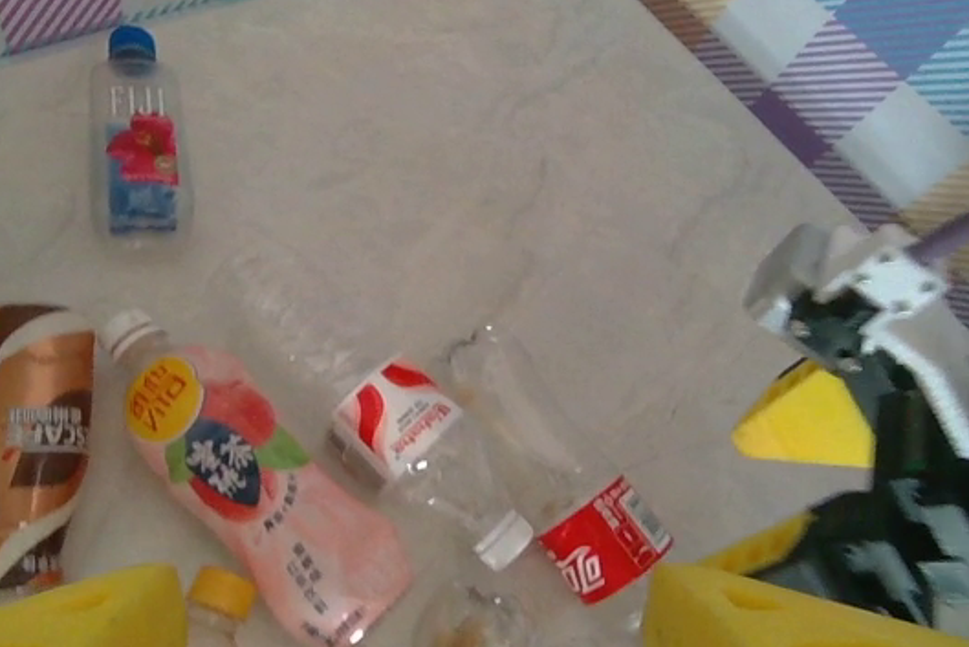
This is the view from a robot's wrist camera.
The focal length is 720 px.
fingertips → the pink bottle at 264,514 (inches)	10.5
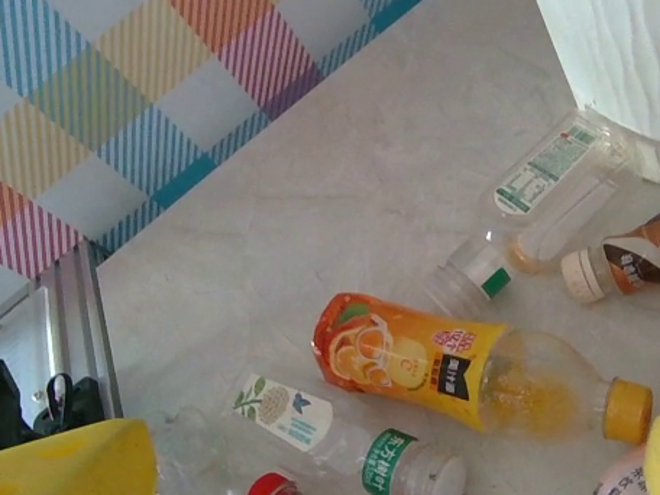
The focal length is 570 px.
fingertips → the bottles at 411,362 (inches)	9.5
